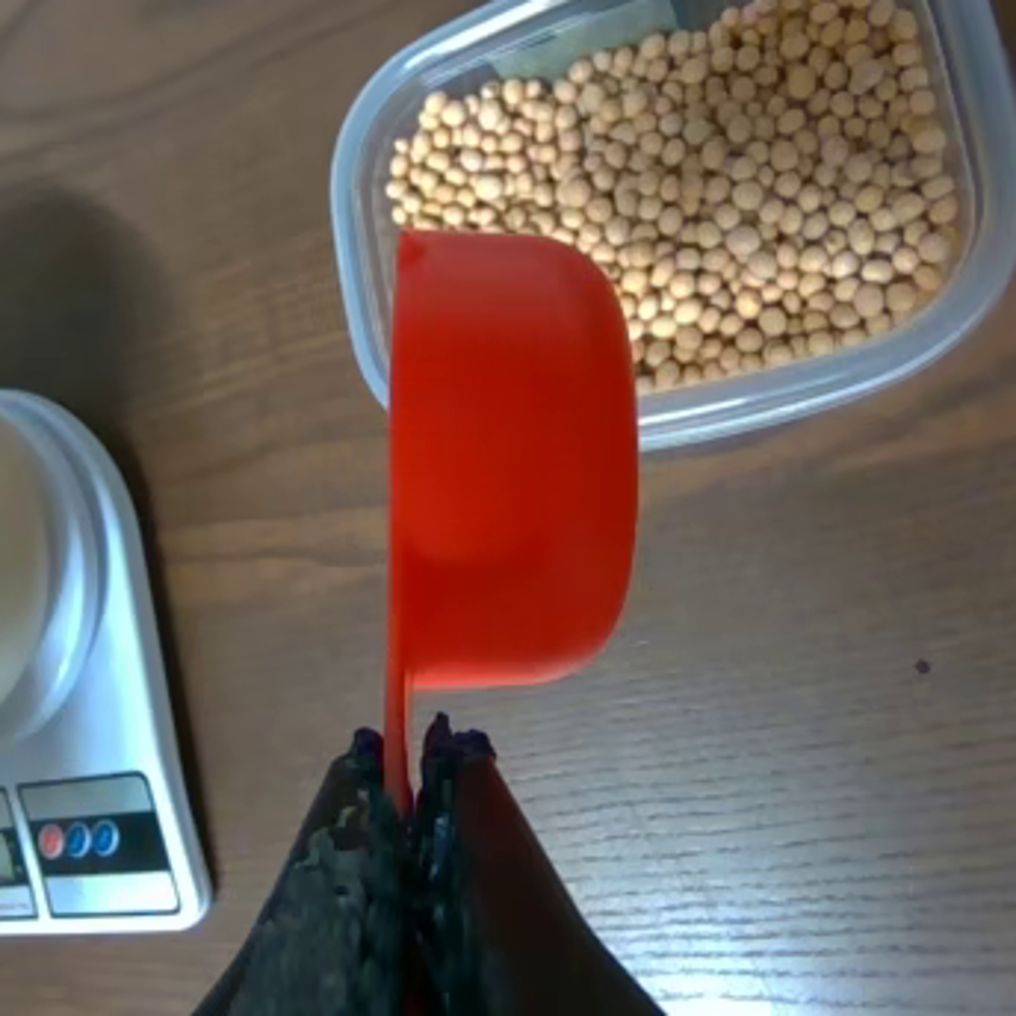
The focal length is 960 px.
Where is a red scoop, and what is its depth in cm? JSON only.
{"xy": [515, 385], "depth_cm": 9.9}
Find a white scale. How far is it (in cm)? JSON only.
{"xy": [54, 804], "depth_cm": 37.4}
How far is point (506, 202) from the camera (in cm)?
26.2
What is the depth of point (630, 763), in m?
0.298
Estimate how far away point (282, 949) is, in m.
0.063
